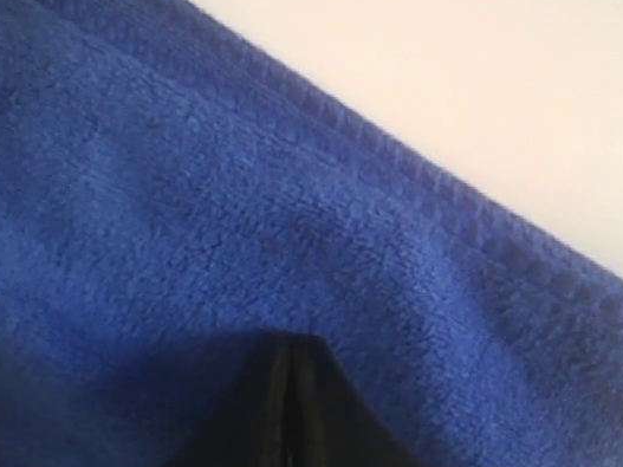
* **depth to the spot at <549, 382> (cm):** 13.0
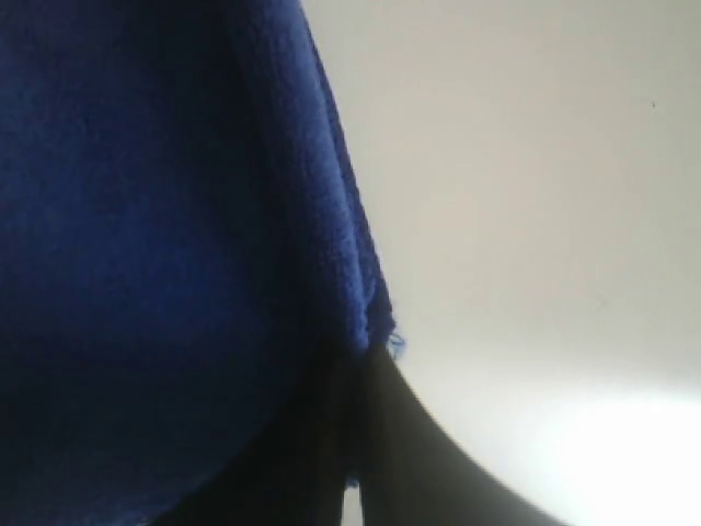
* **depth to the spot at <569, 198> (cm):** 18.9
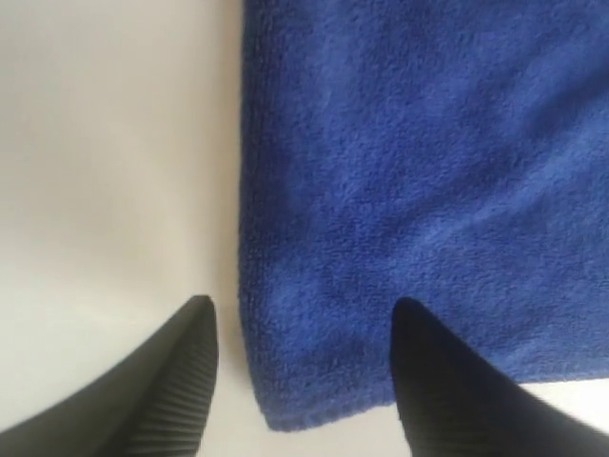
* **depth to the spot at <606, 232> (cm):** 14.2
